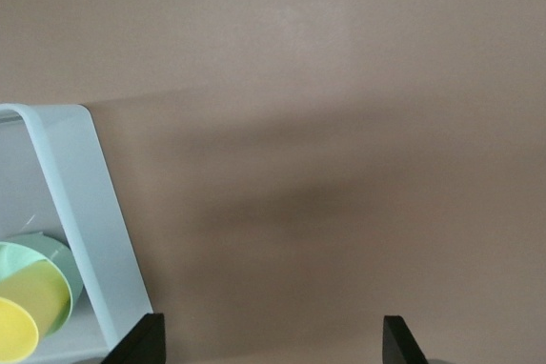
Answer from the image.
how far left-right is the mint bowl at (44, 258) relative to the hand
Measure in centimeters. Answer in a sentence.
=> Centering the tool tip on the mint bowl at (44, 258) calls for a sideways translation of 26.4 cm to the left.
How far away along the pointing direction is the mint bowl at (44, 258) from the gripper fingertips? Measure in centimeters. Answer in a sentence.
=> Ignoring sideways offset, the mint bowl at (44, 258) is ahead of the fingertips along the approach axis by 22.5 cm.
